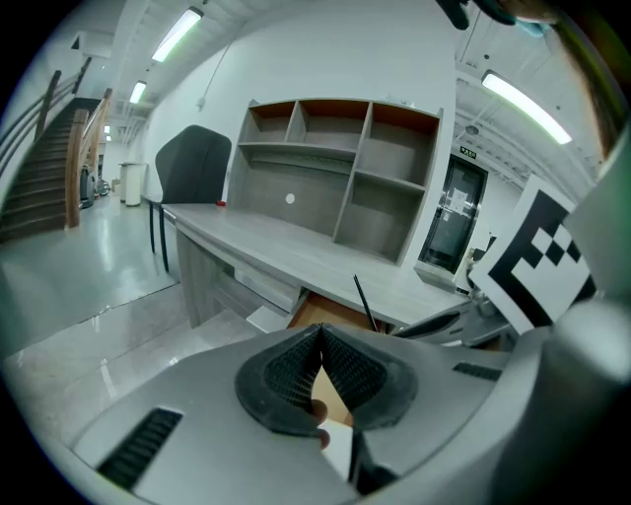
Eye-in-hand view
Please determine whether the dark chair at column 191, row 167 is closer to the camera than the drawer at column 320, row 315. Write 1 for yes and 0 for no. 0
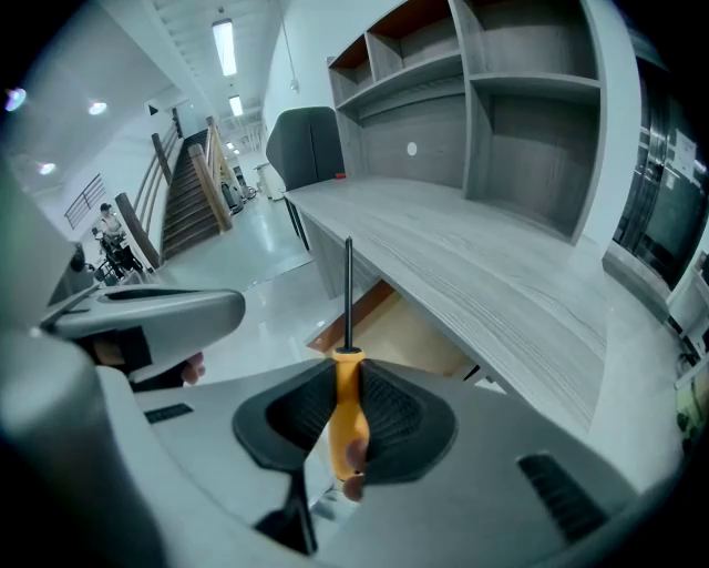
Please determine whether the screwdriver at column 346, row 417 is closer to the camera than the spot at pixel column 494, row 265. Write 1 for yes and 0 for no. 1
